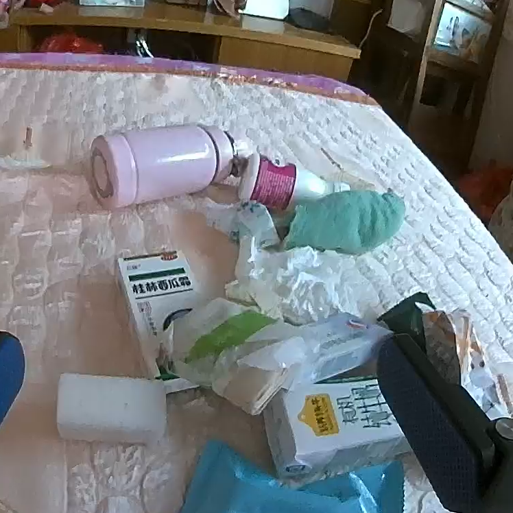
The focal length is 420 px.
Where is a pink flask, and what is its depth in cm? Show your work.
Position in the image: (147, 163)
Opposite edges: (154, 128), (168, 197)
Size in pixels = √((168 − 154)² + (197 − 128)²) = 70 px
Real size ≈ 6.6 cm
Distance = focal length × real size / size in pixels = 420 × 6.6 / 70 = 39.6 cm
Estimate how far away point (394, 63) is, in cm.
147.4
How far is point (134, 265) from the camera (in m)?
0.302
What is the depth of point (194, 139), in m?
0.400
